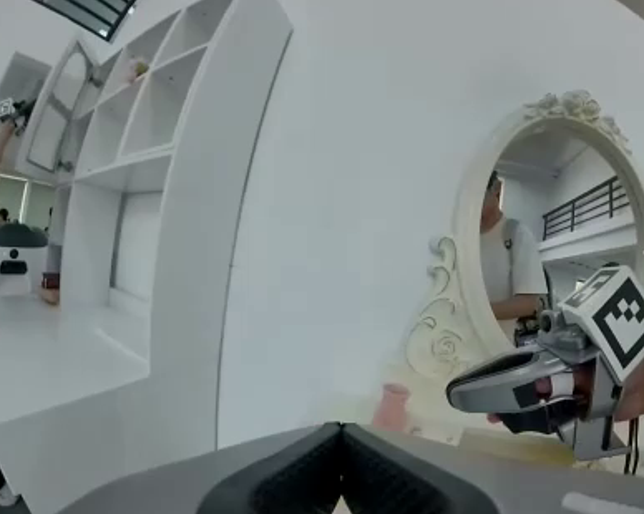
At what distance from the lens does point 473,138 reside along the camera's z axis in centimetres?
50.9

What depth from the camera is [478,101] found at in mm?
512

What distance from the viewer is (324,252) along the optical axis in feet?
2.024

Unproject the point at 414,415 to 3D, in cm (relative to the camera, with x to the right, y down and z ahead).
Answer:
(19.7, 33.2, 44.1)

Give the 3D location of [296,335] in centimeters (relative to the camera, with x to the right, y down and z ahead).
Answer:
(-6.8, 20.1, 61.9)

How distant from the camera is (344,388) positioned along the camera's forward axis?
0.553m

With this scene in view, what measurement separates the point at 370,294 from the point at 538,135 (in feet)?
1.827

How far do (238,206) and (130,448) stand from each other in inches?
27.04

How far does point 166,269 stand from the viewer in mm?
516

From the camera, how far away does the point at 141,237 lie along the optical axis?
0.881m

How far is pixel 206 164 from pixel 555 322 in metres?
0.704

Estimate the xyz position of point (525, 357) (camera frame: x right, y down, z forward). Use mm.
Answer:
(196, 88, 184)

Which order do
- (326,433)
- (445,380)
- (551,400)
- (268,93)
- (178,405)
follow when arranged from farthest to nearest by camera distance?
(268,93)
(178,405)
(445,380)
(551,400)
(326,433)

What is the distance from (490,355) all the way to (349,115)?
66.8 centimetres

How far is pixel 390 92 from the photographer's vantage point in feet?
1.981

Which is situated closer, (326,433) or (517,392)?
(326,433)

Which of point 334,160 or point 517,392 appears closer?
point 517,392

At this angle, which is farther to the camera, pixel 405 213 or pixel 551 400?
pixel 405 213

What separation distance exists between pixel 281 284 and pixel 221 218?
0.793ft

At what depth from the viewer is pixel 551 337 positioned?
169 mm

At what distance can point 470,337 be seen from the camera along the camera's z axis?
442 mm

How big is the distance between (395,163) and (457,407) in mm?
538

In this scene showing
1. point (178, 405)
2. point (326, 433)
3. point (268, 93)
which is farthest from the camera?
point (268, 93)
